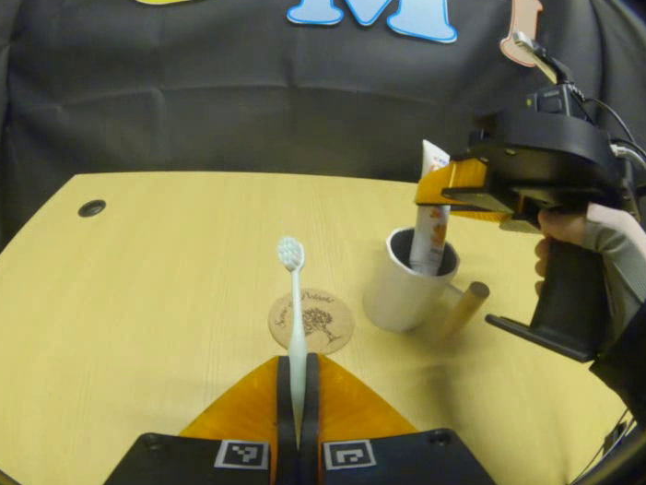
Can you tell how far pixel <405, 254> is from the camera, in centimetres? approximately 32.8 cm
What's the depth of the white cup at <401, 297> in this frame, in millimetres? approximately 294 mm
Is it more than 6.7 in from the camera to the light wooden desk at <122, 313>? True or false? true
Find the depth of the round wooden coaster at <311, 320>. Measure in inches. approximately 13.2 in
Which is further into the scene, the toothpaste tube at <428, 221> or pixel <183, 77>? pixel <183, 77>
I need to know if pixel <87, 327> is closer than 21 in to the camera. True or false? true
